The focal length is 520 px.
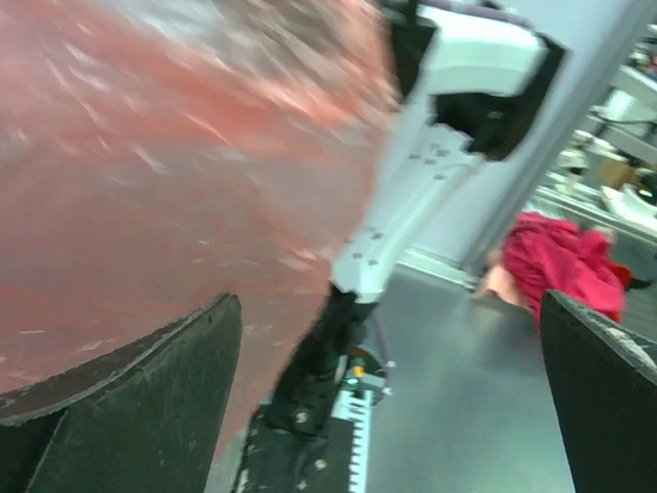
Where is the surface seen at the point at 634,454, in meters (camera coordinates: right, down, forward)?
(0.053, 0.036, 0.084)

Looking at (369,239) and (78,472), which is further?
(369,239)

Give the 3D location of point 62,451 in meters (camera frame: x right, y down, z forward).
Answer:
(-0.035, 0.028, 0.074)

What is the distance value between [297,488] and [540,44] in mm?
473

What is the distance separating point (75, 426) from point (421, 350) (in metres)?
0.68

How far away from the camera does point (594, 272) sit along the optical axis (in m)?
0.83

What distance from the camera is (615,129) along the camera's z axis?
80.4 centimetres

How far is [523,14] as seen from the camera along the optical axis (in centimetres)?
62.9

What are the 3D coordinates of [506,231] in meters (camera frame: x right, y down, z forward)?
(0.298, -0.025, 0.832)

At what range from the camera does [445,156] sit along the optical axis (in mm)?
488

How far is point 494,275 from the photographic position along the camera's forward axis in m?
0.85

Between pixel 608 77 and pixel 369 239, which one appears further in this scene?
pixel 608 77

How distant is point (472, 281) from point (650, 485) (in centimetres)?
82.6

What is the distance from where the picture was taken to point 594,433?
10.2 centimetres

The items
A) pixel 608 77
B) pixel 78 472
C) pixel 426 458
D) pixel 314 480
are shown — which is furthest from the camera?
pixel 608 77

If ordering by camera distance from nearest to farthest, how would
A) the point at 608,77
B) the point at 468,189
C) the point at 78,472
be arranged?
the point at 78,472 → the point at 608,77 → the point at 468,189

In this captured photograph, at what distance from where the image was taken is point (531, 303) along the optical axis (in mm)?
848

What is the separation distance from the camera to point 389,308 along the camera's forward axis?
0.77 meters

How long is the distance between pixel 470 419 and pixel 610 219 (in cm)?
85.6

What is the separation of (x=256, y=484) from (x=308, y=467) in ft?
0.18

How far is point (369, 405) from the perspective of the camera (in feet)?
2.05

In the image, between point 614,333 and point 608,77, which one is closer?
point 614,333

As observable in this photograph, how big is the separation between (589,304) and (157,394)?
0.83 metres
